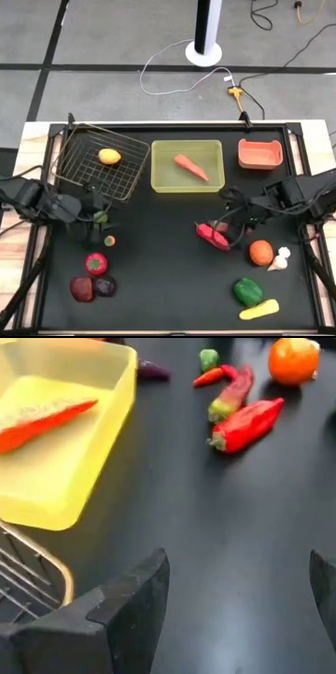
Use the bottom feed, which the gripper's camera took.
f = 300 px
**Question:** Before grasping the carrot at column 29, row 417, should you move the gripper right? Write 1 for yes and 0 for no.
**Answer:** 0

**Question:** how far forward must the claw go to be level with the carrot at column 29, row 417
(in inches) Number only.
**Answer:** 10.6

